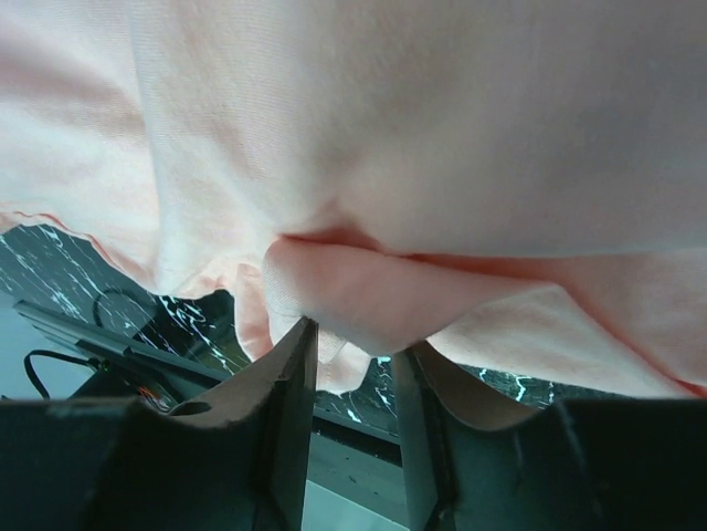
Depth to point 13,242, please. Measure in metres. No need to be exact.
The camera is 0.40 metres from point 13,242.
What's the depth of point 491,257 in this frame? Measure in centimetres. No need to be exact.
Looks like 11 centimetres.
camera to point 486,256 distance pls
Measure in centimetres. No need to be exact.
11 centimetres, roughly.
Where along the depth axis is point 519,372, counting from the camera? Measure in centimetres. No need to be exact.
Around 14 centimetres.
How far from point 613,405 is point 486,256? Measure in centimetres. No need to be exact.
It comes to 8 centimetres.
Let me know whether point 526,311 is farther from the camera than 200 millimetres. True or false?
false
